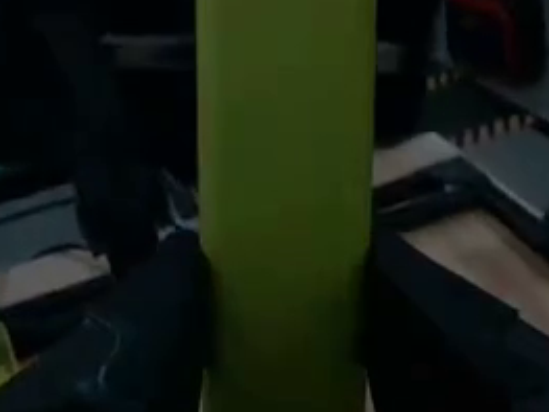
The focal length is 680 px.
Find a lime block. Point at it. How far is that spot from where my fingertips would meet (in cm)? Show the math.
Where the fingertips would meet: pixel (281, 259), depth ≈ 10.9 cm
Lime block: pixel (287, 182), depth ≈ 9.5 cm
Ahead = object depth - fingertip depth = 9.5 - 10.9 = -1.4 cm
Right of the fingertips ≈ -0.1 cm
Down from the fingertips ≈ -1.3 cm
Total distance = √(ahead² + right² + down²) = √((-1.4)² + (-0.1)² + (-1.3)²) = 1.9 cm
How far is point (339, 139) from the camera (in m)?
0.095
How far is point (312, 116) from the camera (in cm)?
9.4
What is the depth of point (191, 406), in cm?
8.7
